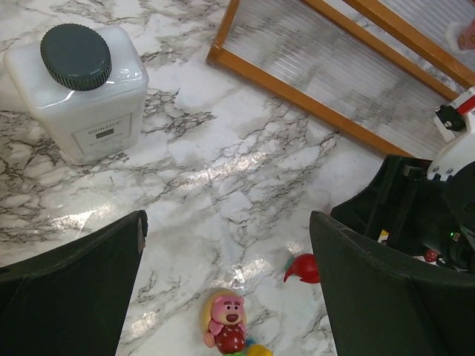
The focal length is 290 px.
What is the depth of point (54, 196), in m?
0.305
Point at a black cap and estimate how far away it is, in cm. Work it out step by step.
Pixel: (75, 51)
Opposite edges: (75, 24), (75, 90)
Span in pixels = 90 - 24 = 66 px
True span ≈ 3.6 cm
Distance from the camera = focal length × true span / span in pixels = 290 × 3.6 / 66 = 15.8 cm
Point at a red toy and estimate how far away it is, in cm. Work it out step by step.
Pixel: (302, 266)
Opposite edges: (302, 280), (303, 254)
Span in pixels = √((303 - 302)² + (280 - 254)²) = 26 px
True span ≈ 3.1 cm
Distance from the camera = focal length × true span / span in pixels = 290 × 3.1 / 26 = 34.6 cm
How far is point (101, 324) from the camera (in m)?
0.103
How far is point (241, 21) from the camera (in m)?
0.413
